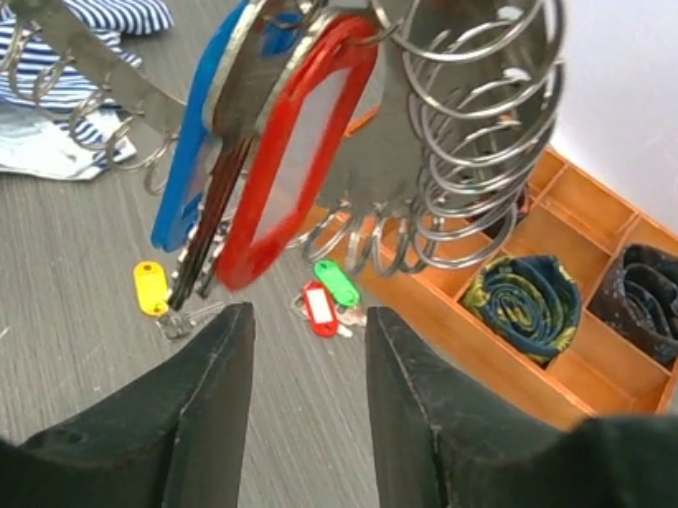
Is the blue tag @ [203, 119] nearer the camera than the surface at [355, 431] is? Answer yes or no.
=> yes
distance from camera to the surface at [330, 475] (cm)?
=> about 43.6 cm
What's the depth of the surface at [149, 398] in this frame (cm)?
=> about 9.0 cm
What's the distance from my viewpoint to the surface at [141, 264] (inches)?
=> about 19.2 in
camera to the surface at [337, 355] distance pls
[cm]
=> about 49.6 cm
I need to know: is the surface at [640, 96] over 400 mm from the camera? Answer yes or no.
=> yes
